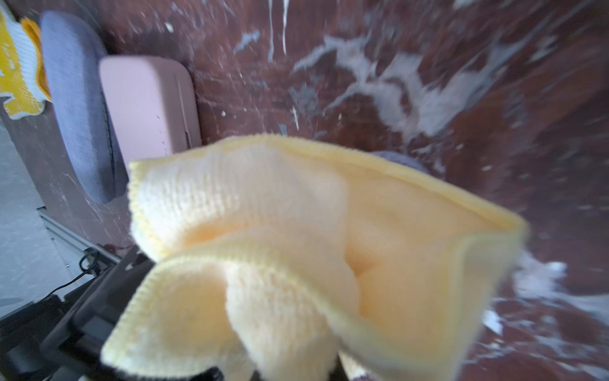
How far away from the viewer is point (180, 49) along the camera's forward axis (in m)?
0.152

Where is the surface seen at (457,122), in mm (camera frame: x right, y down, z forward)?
(73, -29, 97)

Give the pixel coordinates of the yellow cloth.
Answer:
[297,230]

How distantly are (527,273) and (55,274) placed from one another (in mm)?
875

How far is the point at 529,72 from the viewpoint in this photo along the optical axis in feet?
0.270

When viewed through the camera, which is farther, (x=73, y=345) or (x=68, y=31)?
(x=68, y=31)

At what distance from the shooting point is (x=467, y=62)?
89 millimetres

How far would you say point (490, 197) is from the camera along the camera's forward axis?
0.334ft

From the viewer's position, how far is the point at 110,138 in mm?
199

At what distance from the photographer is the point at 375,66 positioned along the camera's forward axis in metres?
0.104

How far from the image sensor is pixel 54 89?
176 mm

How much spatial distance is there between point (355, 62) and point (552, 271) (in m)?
0.133

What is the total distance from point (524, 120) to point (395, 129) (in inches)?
1.90

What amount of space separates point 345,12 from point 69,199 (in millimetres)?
500

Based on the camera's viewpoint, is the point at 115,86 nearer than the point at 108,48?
Yes

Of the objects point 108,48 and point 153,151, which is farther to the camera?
point 108,48

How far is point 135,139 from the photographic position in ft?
0.532

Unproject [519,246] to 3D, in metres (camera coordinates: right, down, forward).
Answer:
(0.103, 0.024, 0.099)
